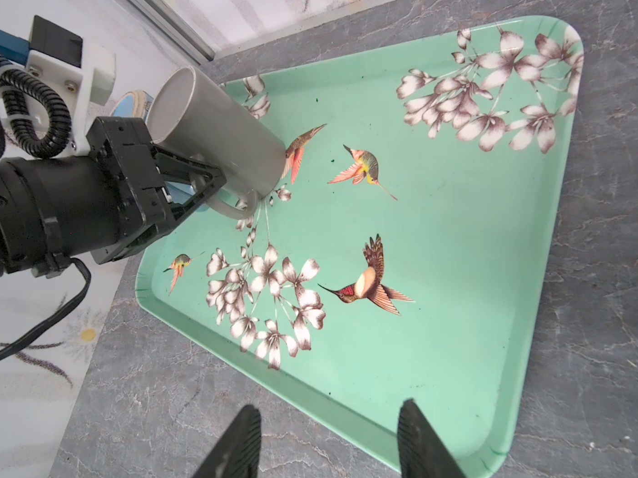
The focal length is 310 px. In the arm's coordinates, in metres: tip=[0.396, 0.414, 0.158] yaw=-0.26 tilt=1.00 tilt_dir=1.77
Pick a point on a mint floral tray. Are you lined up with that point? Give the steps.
Mint floral tray: pixel (366, 296)
Spot straight below the gripper: (441, 400)
Offset right in the picture ≈ -0.048 m
Offset up in the picture ≈ 0.070 m
Picture right, in the arm's axes = (cos(yaw), sin(yaw)) = (cos(-0.26), sin(-0.26)) = (0.966, -0.257)
Picture up, in the arm's axes = (-sin(yaw), cos(yaw)) = (0.257, 0.966)
Move = offset right * picture right + offset up * picture up = -0.048 * (0.966, -0.257) + 0.070 * (0.257, 0.966) = (-0.028, 0.080) m
Goal = tip + move = (0.396, 0.414) + (-0.028, 0.080) = (0.368, 0.494) m
Length of the move = sqrt((-0.028)^2 + 0.080^2) = 0.085 m
Lined up (within 0.02 m)? 0.085 >= 0.02, so no
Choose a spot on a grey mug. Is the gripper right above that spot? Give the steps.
Grey mug: pixel (200, 124)
Spot straight below the gripper: (441, 400)
Offset right in the picture ≈ -0.149 m
Offset up in the picture ≈ 0.207 m
Picture right, in the arm's axes = (cos(yaw), sin(yaw)) = (cos(-0.26), sin(-0.26)) = (0.966, -0.257)
Picture up, in the arm's axes = (-sin(yaw), cos(yaw)) = (0.257, 0.966)
Move = offset right * picture right + offset up * picture up = -0.149 * (0.966, -0.257) + 0.207 * (0.257, 0.966) = (-0.091, 0.238) m
Goal = tip + move = (0.396, 0.414) + (-0.091, 0.238) = (0.305, 0.652) m
Length of the move = sqrt((-0.091)^2 + 0.238^2) = 0.255 m
Lined up (within 0.02 m)? 0.255 >= 0.02, so no
